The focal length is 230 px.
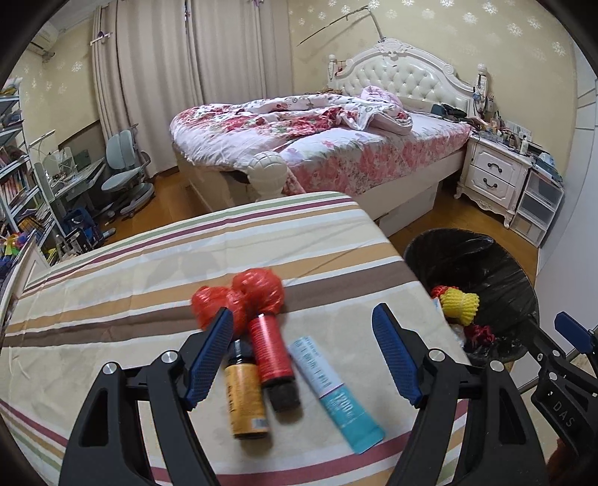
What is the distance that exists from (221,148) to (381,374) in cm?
65.7

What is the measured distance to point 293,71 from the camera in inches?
97.95

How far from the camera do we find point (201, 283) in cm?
21.9

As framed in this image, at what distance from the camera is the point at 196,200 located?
1.74 m

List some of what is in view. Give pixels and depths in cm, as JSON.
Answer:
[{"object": "striped worktop", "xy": [113, 284], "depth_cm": 22.3}]

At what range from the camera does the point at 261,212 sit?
0.31 metres

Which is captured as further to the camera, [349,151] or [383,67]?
[383,67]

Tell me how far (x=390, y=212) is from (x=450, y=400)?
3.729 feet

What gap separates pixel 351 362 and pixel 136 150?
2.60 metres

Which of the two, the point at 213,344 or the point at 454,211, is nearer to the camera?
the point at 213,344

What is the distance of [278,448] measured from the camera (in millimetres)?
106

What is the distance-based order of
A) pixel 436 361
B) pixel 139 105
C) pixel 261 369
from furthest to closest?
pixel 139 105 → pixel 261 369 → pixel 436 361

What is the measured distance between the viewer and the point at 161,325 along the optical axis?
0.591 ft

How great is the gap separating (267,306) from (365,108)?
85.9 cm

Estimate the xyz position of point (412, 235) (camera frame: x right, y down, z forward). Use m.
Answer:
(0.642, -0.094, 1.227)

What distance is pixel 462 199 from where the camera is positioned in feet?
4.96

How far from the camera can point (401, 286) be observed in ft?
0.67

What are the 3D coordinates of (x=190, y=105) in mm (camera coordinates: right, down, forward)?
(-1286, -1679, 2007)
